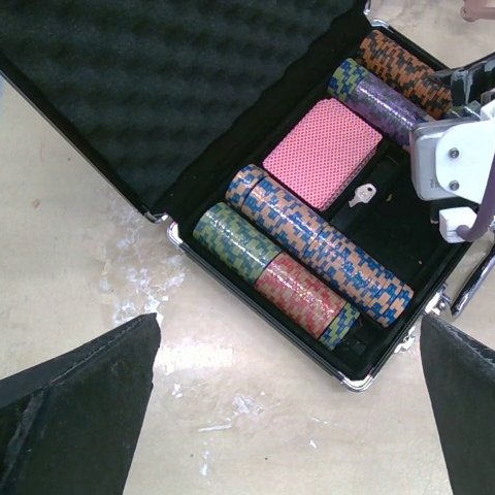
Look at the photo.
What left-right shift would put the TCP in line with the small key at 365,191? 6 cm to the right
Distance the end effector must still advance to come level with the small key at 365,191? 24 cm
